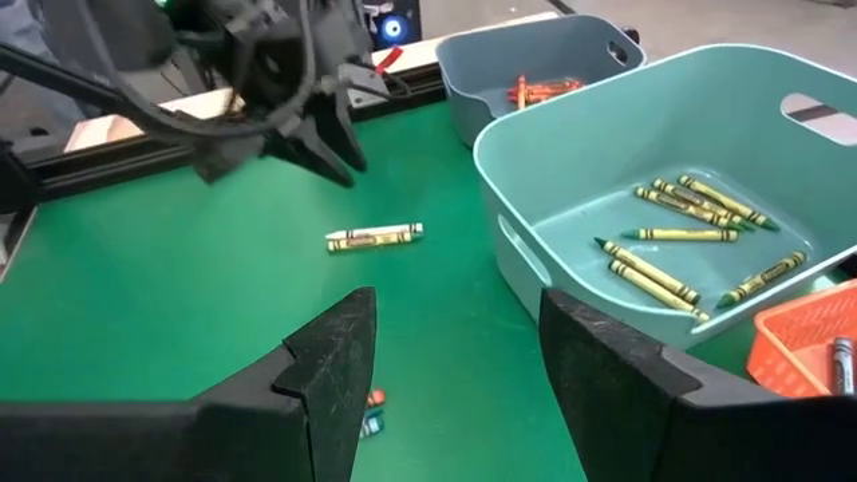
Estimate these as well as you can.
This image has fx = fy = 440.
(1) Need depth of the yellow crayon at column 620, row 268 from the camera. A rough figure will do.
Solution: 0.35m
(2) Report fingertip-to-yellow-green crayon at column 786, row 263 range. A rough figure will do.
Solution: 0.36m
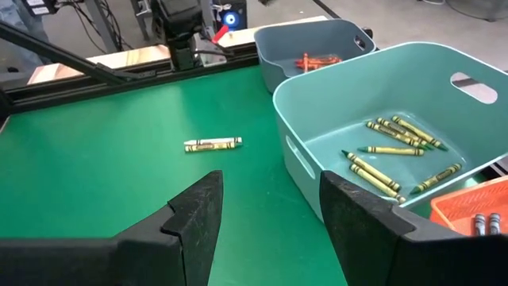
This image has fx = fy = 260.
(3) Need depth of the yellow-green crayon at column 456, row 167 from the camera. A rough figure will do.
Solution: 0.35m
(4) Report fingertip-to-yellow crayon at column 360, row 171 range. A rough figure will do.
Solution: 0.28m
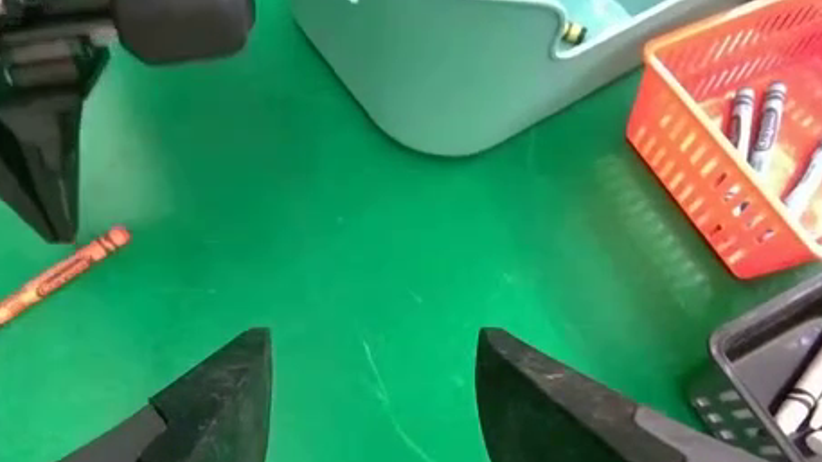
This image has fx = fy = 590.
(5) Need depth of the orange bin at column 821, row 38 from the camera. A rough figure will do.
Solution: 0.30m
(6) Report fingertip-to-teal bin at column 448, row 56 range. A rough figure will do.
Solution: 0.14m
